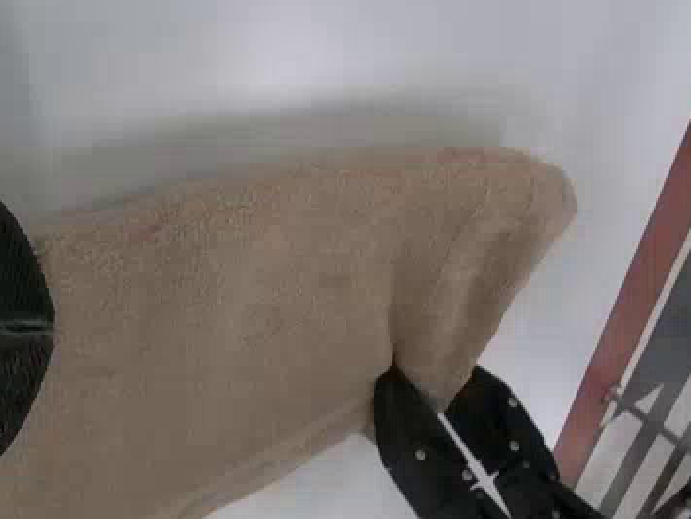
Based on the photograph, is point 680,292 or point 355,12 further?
point 680,292

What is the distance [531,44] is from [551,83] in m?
0.032

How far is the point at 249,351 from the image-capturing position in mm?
303

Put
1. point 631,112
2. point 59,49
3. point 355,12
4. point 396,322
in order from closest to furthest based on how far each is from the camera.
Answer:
point 59,49 < point 355,12 < point 396,322 < point 631,112

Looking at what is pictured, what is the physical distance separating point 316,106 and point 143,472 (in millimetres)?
157

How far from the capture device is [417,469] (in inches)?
14.56

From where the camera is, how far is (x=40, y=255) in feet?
0.716

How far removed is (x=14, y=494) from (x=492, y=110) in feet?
0.846

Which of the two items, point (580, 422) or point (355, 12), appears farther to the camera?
point (580, 422)

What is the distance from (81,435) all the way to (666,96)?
0.381 meters

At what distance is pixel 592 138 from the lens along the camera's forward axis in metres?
0.436

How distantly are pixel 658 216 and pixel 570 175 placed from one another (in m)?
2.645

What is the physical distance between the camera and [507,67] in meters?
0.354

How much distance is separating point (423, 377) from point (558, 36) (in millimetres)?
172

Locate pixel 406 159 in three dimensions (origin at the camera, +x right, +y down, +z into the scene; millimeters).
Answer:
(23, -38, 307)

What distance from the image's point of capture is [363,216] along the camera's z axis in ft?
0.997

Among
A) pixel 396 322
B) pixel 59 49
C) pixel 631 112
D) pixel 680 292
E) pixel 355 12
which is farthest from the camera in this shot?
pixel 680 292

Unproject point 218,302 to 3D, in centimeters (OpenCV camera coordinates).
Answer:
(-4.5, 1.6, 27.3)

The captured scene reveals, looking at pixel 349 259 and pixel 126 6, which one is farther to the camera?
pixel 349 259

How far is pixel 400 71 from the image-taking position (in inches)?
12.15

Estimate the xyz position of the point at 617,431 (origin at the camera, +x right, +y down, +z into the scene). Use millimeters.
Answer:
(1456, 927, 4113)

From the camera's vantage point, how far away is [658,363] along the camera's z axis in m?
3.910

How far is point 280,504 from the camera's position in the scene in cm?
42.4
